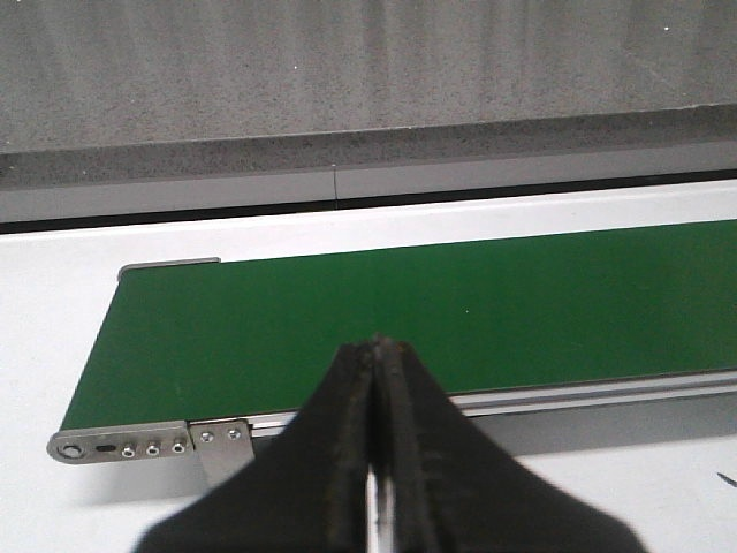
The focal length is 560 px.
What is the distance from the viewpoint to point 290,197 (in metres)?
0.633

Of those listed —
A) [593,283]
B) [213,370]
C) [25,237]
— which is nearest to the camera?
[213,370]

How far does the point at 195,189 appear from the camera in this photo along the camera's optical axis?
61.4 centimetres

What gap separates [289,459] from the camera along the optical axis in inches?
2.94

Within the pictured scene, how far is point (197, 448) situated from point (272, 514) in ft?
1.005

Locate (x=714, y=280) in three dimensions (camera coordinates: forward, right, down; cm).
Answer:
(42.8, 26.0, 2.3)

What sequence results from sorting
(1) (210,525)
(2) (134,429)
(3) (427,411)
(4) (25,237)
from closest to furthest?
(1) (210,525) < (3) (427,411) < (2) (134,429) < (4) (25,237)

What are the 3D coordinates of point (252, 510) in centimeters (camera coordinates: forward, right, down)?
(6.3, -1.3, 2.9)

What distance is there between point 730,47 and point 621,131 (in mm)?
137

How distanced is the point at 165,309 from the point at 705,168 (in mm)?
617

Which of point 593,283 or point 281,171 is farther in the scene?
point 281,171

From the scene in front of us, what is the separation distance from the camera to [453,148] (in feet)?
2.040

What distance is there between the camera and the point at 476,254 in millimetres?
456

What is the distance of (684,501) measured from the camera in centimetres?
36.2

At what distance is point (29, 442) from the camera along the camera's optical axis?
1.303 feet

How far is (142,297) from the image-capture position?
423 mm

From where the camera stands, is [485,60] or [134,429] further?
[485,60]

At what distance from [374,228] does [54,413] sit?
340mm

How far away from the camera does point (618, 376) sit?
0.346 m

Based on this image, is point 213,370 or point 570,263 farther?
point 570,263

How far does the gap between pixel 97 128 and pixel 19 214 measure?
13.4 cm

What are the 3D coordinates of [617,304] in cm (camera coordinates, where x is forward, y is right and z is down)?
(40.1, 17.6, 3.8)
